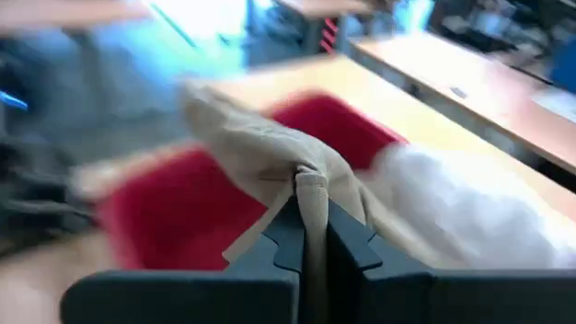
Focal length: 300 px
**Question:** Compute the depth of point x=541, y=276 in camera coordinates.
(1) 2.3 cm
(2) 3.4 cm
(3) 1.0 cm
(4) 1.5 cm
**Answer:** 2

**Question:** Compute the depth of point x=324, y=308 in camera coordinates.
(1) 3.4 cm
(2) 2.2 cm
(3) 8.2 cm
(4) 5.3 cm
**Answer:** 3

**Question:** Compute the depth of point x=259, y=21 in camera coordinates.
(1) 152.2 cm
(2) 635.7 cm
(3) 311.1 cm
(4) 74.5 cm
**Answer:** 3

**Question:** Compute the depth of point x=392, y=252 in camera coordinates.
(1) 4.0 cm
(2) 6.6 cm
**Answer:** 2

